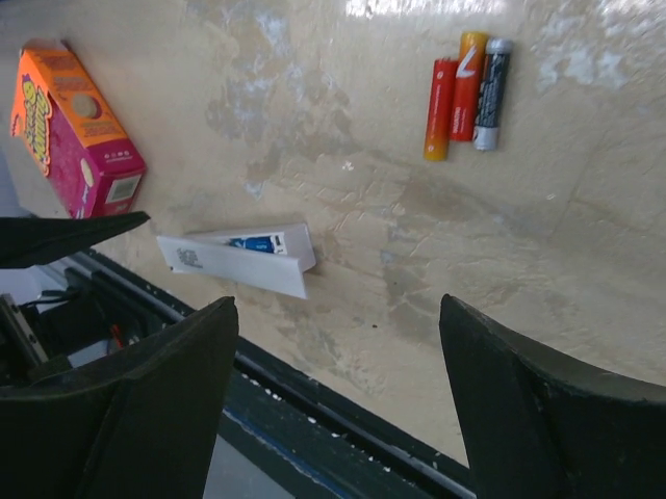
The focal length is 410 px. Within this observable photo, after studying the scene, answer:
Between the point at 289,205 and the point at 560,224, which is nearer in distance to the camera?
the point at 560,224

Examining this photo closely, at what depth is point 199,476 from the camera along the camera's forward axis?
108mm

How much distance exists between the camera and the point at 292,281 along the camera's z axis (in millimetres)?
253

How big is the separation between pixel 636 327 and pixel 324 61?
19.3 centimetres

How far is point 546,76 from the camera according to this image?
0.515 ft

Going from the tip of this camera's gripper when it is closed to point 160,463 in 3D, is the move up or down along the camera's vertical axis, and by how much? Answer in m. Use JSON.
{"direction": "down", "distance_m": 0.026}

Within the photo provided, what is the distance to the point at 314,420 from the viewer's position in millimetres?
331

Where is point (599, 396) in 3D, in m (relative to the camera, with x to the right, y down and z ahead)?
(0.039, 0.021, 0.061)

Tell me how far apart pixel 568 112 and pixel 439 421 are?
0.187 metres

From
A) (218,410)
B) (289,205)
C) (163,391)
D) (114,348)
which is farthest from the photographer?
(114,348)

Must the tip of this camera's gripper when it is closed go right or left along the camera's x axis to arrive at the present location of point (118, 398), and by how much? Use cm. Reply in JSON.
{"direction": "left", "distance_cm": 3.7}

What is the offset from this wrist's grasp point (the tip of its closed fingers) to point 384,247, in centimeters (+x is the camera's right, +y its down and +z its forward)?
(2.6, -2.2, 8.4)

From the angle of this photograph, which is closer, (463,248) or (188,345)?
(188,345)

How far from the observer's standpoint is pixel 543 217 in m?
0.175

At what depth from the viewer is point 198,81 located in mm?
282

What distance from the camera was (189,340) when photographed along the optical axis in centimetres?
10.1

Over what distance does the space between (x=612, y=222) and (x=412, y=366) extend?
0.450 ft

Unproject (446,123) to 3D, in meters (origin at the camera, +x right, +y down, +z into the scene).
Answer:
(0.046, -0.058, 0.179)

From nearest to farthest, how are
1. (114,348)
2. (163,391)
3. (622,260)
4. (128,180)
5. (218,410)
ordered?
(163,391) < (218,410) < (622,260) < (128,180) < (114,348)

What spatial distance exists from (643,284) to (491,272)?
6.0 cm

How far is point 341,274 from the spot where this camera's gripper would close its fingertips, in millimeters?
112

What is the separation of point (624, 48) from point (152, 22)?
29.4 cm

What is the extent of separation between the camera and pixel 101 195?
0.352 metres

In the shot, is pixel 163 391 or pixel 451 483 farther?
pixel 451 483

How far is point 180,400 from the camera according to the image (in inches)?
3.75

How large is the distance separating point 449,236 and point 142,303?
393 millimetres

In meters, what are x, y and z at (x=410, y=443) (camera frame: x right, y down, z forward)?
(0.048, 0.129, 0.280)
